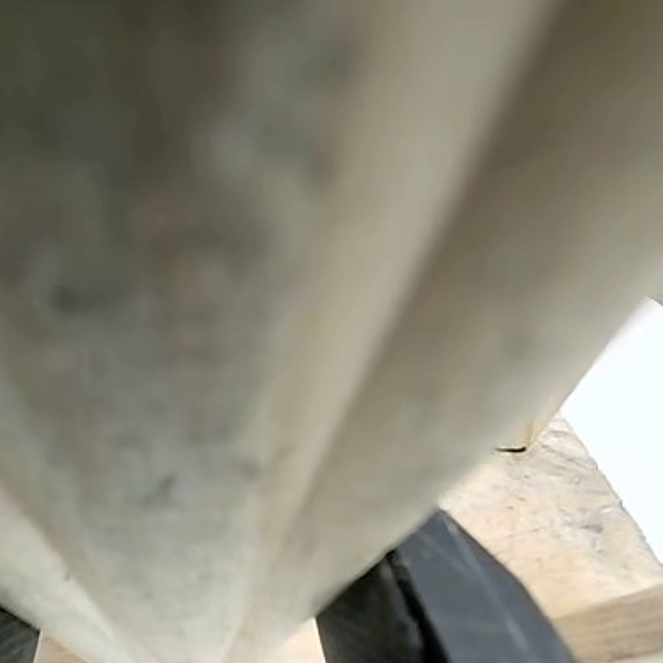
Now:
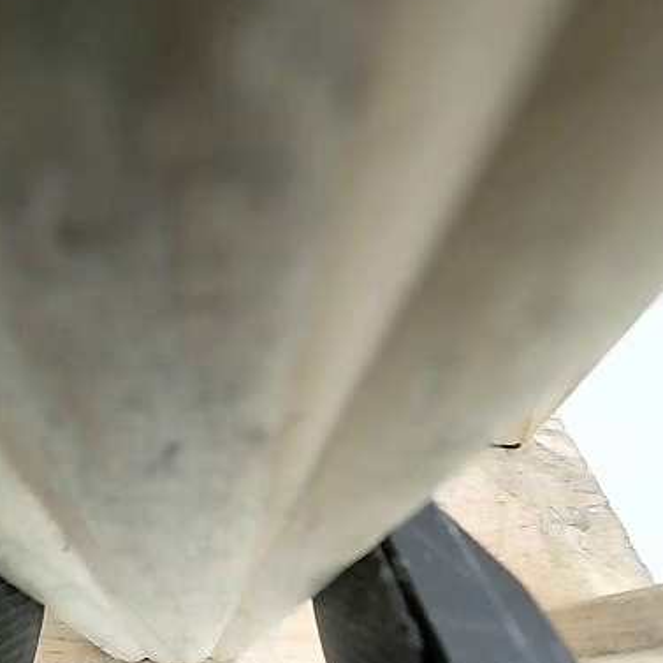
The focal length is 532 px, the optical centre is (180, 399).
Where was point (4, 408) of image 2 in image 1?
moved
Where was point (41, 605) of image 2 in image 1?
on the gripper
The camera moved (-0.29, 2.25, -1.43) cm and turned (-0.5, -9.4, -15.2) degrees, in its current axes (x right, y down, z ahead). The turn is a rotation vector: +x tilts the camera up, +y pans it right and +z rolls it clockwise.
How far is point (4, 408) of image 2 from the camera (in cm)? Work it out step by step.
In image 1: it moved, so can't triangulate
Depth by eye ~ 4.8 cm
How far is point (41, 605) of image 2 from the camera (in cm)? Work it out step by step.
In image 1: it moves with the camera, so can't triangulate
Depth by eye ~ 8.3 cm
